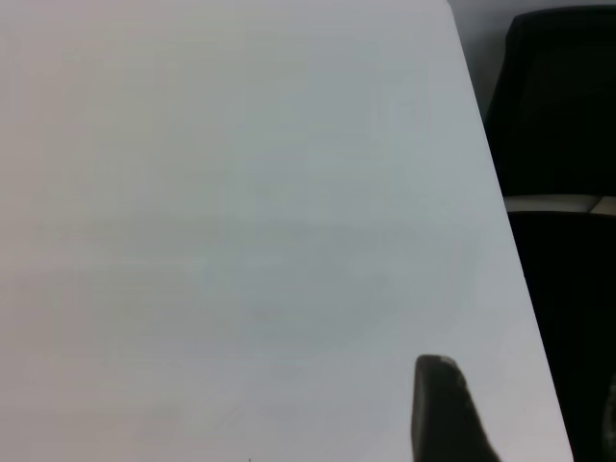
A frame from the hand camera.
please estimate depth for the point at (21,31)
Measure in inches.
The estimated depth of the point at (21,31) from the camera is 25.4in.
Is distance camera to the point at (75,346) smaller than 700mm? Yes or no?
Yes.
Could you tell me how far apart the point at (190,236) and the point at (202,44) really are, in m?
The point at (190,236) and the point at (202,44) are 0.250m apart.
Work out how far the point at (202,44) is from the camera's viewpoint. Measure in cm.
In this image, the depth of the point at (202,44) is roughly 66.0cm.
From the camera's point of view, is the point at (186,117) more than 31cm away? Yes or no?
Yes.
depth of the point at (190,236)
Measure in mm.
From where the picture was taken, the point at (190,236) is about 532mm away.
